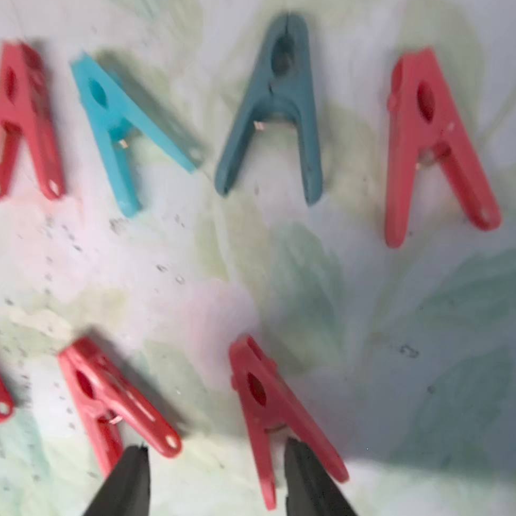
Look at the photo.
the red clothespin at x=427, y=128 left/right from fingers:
Right: 0.066 metres.
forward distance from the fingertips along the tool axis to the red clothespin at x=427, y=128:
0.052 metres.
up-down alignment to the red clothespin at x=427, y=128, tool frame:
Up: 0.071 metres.
